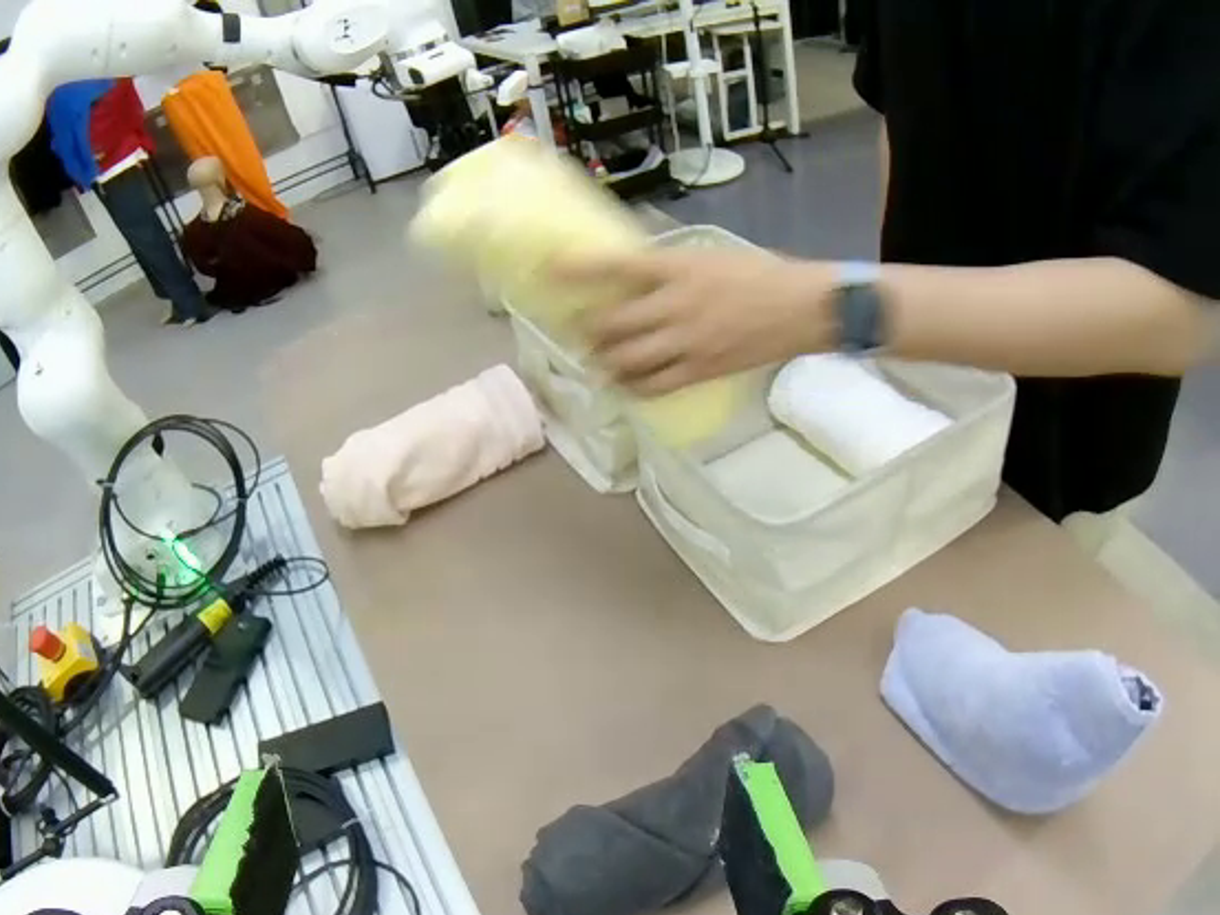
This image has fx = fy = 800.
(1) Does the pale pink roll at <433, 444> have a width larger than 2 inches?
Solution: yes
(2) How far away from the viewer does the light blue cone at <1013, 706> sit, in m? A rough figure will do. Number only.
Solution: 0.41
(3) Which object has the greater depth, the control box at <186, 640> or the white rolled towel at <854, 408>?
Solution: control box
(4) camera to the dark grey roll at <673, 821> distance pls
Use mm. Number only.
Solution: 461
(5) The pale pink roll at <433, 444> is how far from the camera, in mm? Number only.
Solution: 766
